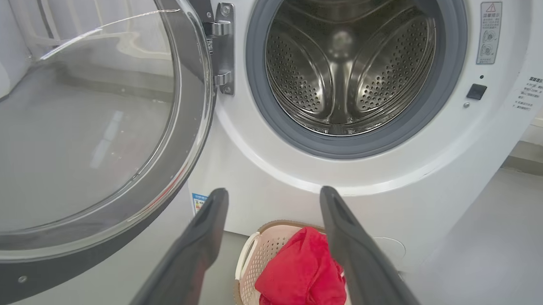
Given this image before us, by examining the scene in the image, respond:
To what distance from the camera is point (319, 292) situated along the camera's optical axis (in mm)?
400

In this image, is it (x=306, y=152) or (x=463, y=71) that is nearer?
(x=463, y=71)

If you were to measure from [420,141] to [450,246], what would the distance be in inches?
18.91

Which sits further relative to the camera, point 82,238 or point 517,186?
point 517,186

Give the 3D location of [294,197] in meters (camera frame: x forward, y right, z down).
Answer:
(0.504, 0.049, 0.099)

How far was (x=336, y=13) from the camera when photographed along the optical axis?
1.914 ft

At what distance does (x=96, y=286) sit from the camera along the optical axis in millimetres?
491

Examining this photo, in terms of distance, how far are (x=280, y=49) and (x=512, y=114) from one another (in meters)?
0.512

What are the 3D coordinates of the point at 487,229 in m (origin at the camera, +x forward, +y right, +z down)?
(0.732, 0.705, 0.251)

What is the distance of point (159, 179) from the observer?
286 mm

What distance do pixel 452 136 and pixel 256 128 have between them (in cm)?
33.7

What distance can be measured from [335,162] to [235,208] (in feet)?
0.864

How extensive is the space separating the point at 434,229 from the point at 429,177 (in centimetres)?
13.6

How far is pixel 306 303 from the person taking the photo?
40.6 cm

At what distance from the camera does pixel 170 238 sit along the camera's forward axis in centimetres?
60.5

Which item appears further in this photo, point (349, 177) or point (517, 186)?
point (517, 186)

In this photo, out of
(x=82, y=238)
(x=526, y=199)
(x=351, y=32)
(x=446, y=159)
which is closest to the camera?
(x=82, y=238)

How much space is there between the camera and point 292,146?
0.464 metres

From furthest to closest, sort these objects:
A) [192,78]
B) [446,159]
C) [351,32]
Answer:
[351,32]
[446,159]
[192,78]

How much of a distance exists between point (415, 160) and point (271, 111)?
27.2cm

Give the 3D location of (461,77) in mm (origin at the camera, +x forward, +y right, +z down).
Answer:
(335, 278, -110)

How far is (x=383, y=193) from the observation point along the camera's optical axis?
44.7 centimetres

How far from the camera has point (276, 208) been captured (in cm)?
53.5
